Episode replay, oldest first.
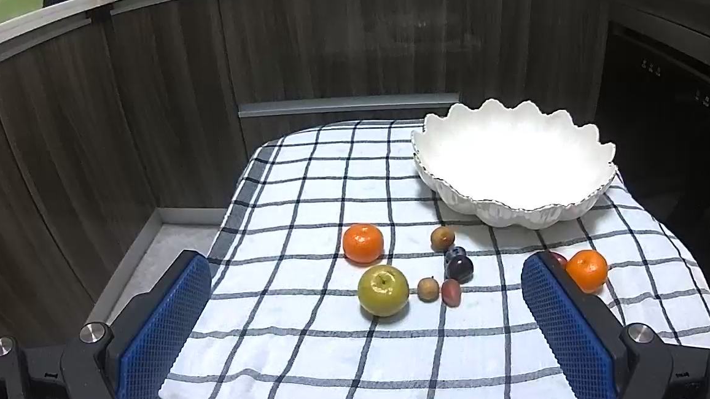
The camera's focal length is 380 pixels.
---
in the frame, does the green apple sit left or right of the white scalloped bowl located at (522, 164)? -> Left
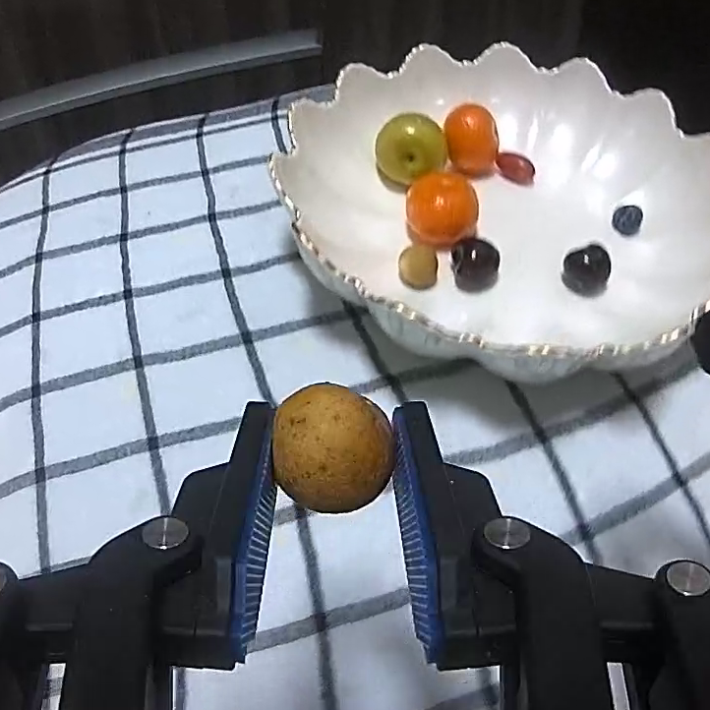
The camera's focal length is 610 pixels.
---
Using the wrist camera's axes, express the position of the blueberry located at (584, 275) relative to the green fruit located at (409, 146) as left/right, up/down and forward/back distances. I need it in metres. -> Right 0.092 meters / down 0.081 meters / back 0.057 meters
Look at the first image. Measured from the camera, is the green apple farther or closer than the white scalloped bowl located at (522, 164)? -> Closer
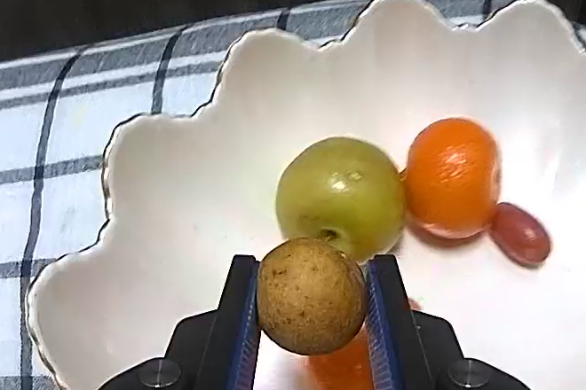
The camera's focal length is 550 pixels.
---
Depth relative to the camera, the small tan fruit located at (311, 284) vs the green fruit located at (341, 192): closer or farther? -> Closer
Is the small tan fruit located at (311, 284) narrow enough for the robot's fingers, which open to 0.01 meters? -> Nope
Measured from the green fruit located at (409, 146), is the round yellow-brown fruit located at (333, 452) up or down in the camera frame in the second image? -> Down
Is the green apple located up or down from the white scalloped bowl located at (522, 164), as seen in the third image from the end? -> Down
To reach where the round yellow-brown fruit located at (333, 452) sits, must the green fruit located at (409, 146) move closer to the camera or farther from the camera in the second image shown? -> Closer
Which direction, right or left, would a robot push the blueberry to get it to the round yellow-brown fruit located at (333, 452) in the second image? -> Left
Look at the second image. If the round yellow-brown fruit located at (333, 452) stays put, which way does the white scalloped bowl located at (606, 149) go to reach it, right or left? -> Left
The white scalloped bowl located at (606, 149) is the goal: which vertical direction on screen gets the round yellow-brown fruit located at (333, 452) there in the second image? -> Up
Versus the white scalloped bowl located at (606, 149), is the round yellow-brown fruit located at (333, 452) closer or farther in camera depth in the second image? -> Closer
